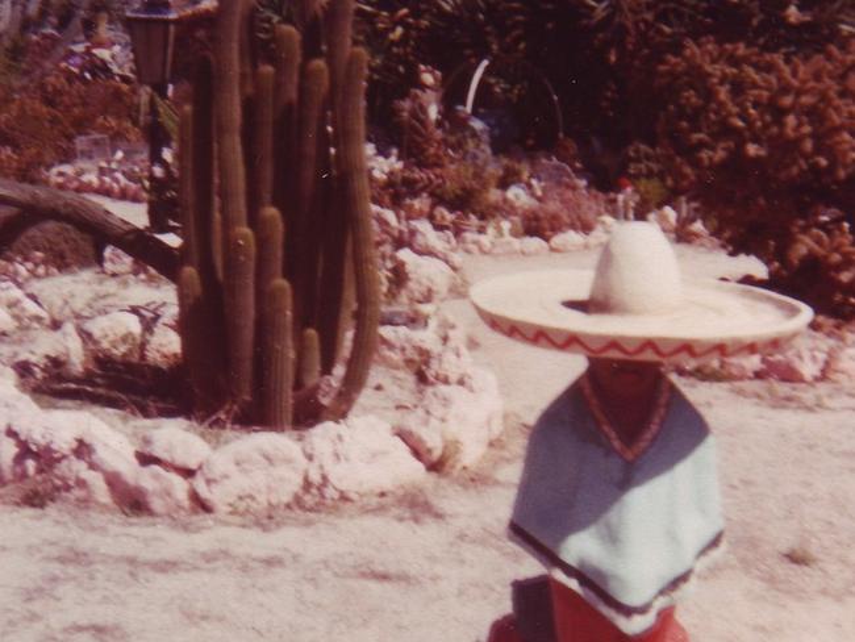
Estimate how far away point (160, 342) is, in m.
6.602
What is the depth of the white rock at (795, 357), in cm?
698.4
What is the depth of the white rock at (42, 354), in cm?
631.2
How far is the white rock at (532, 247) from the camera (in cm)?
1093.0
